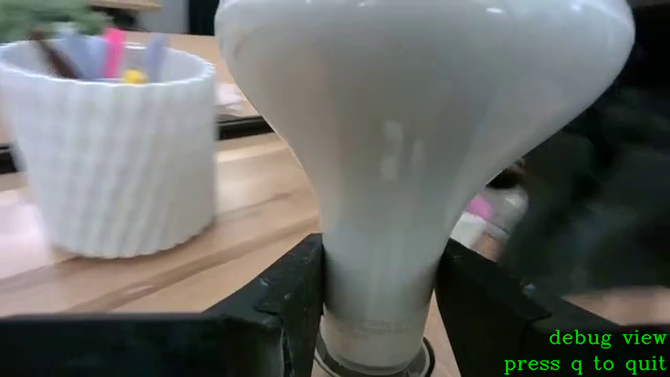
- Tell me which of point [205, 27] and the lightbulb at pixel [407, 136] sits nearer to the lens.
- The lightbulb at pixel [407, 136]
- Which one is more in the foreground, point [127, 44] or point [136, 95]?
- Point [136, 95]
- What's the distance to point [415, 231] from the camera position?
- 8 cm
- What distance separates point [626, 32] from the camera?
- 6 cm
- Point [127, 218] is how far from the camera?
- 21 cm
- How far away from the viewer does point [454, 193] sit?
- 8 cm
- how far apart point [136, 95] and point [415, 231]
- 17 cm
